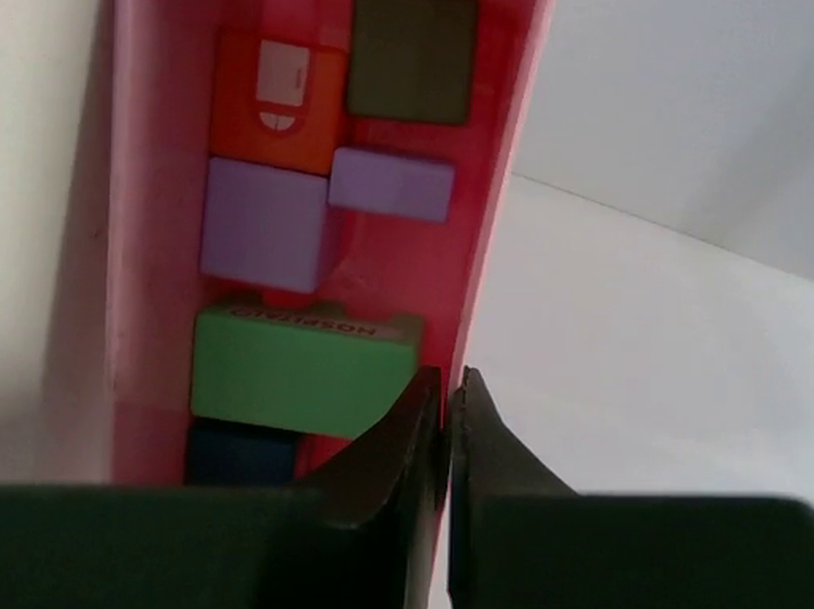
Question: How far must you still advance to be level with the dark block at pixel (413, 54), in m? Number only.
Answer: 0.054

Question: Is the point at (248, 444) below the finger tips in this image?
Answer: Yes.

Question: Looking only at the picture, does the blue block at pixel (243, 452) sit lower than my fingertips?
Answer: Yes.

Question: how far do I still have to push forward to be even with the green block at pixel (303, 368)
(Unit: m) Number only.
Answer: 0.009

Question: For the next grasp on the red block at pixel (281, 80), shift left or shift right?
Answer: left

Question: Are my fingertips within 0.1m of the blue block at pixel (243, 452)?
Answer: Yes.

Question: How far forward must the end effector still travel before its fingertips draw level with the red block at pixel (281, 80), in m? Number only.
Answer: 0.052

